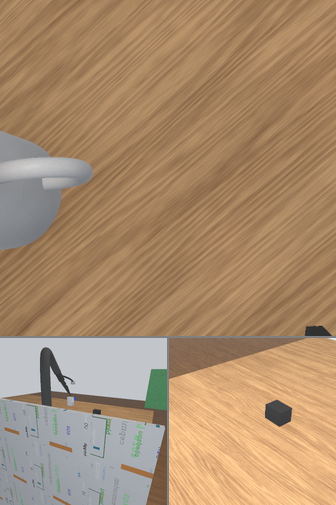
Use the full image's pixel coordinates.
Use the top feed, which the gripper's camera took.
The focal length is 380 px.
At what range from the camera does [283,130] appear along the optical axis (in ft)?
0.734

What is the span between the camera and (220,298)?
0.716 feet

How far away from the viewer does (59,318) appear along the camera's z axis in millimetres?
232

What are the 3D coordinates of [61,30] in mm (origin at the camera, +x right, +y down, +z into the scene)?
(-73, -94, 257)

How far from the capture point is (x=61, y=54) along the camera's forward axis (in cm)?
25.5

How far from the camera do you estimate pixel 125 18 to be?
0.819ft

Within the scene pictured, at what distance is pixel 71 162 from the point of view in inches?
7.08

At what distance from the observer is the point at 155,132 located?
0.777 feet

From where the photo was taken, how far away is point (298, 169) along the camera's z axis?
0.721 feet

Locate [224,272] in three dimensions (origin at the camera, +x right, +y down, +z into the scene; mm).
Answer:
(32, 60, 220)

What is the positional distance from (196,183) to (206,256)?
1.70 inches

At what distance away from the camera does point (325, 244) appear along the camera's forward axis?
0.697ft

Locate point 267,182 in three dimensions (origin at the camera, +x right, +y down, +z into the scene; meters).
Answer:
(0.057, 0.008, 0.222)

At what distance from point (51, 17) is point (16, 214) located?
0.471 ft
